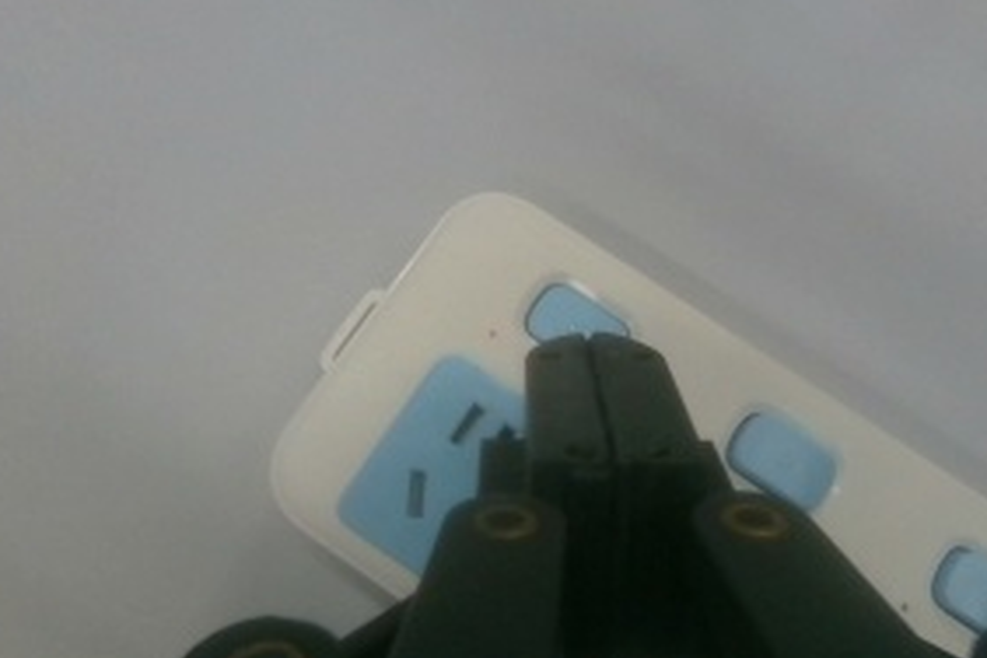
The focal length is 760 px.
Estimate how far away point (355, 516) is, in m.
0.127
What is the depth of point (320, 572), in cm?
15.3
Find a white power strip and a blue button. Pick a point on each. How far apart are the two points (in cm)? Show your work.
White power strip: at (509, 285), depth ~ 13.9 cm
Blue button: at (782, 460), depth ~ 13.2 cm
Difference across the image ~ 5.7 cm
Depth difference = 13.9 - 13.2 = 0.7 cm
Straight-line distance = sqrt(difference across the image**2 + depth difference**2) = sqrt(5.7**2 + 0.7**2) = 5.7 cm
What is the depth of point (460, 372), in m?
0.134
